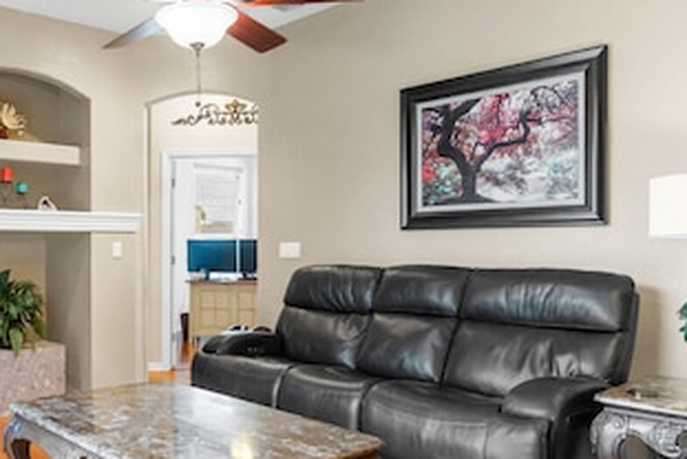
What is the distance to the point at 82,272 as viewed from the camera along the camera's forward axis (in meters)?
4.80

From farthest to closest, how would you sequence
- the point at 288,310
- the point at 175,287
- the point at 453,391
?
the point at 175,287
the point at 288,310
the point at 453,391

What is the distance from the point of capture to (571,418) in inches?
105

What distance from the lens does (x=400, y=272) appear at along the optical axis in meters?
3.90

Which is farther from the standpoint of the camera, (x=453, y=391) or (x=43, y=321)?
(x=43, y=321)

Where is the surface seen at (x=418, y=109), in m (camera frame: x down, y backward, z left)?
(-0.70, -4.23, -0.41)

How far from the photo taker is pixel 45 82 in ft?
16.3

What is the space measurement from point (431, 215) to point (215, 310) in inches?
147

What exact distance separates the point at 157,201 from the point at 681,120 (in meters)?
4.33

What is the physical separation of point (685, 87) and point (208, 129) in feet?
14.5

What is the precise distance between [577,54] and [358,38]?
145 cm

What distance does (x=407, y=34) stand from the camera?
432cm

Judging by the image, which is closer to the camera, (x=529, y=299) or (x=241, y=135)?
(x=529, y=299)

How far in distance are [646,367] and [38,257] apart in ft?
13.5

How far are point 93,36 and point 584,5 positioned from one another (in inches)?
126

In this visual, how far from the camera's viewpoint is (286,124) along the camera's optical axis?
5.00 meters

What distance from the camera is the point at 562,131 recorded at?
368 cm

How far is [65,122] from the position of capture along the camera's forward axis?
5072 millimetres

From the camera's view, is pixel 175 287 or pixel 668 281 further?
pixel 175 287

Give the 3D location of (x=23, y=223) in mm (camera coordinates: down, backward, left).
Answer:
(-43, -4385, 2192)

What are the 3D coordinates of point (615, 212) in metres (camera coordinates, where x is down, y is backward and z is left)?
(-0.07, -3.52, -1.24)

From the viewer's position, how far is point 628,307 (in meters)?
3.09

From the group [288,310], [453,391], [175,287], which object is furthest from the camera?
[175,287]
